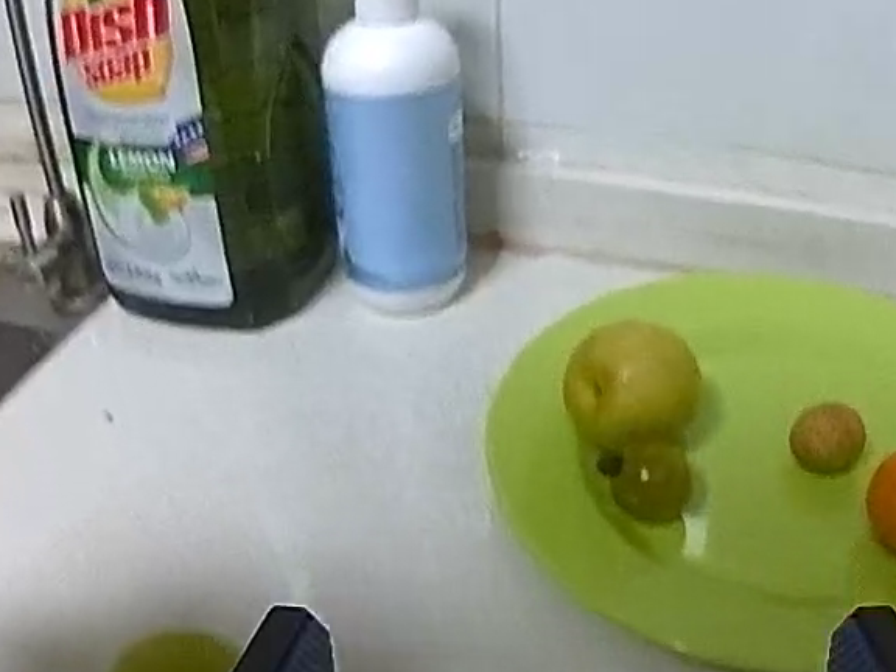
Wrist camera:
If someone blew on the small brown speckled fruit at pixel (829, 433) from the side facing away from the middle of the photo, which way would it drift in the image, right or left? left
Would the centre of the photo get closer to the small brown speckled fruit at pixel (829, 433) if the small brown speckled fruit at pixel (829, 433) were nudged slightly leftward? yes
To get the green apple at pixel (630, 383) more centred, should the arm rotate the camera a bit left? no
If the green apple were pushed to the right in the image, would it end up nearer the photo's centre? no
